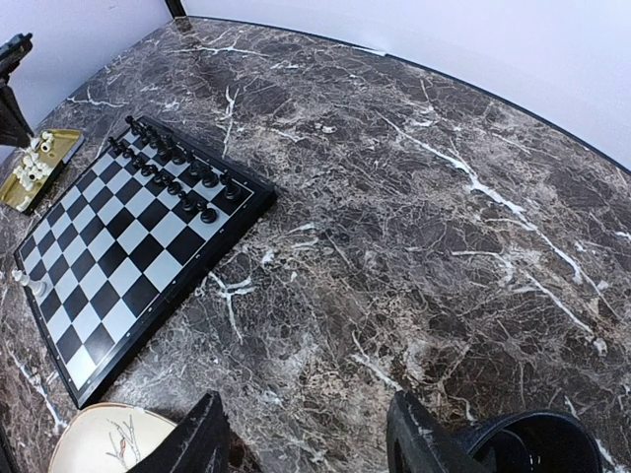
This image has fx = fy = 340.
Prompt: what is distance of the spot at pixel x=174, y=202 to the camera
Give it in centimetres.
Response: 33.0 cm

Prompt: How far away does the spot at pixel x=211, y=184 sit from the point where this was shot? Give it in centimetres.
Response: 33.1 cm

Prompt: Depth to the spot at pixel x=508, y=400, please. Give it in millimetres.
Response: 198 mm

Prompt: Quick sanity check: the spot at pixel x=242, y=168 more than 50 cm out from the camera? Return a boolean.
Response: False

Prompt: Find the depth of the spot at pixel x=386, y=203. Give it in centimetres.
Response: 30.2 cm

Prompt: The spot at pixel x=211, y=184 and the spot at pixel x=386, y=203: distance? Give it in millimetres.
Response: 174 mm

